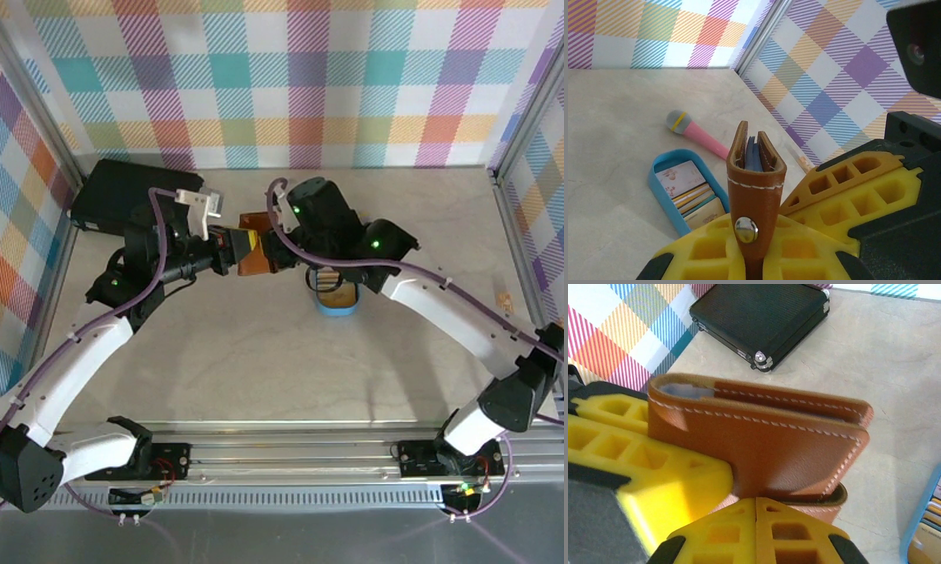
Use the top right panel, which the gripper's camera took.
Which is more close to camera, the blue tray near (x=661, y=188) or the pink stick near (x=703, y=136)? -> It's the blue tray.
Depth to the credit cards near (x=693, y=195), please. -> Around 414 mm.
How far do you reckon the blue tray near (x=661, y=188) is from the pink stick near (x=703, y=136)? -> The distance is about 169 mm.
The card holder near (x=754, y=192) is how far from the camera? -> I'd estimate 55 mm.
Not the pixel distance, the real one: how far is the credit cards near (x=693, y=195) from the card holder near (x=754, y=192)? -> The distance is about 384 mm.
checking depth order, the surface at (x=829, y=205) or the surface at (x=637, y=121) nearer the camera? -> The surface at (x=829, y=205) is nearer.
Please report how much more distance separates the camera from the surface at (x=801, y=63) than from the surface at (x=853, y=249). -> 699 mm, approximately.
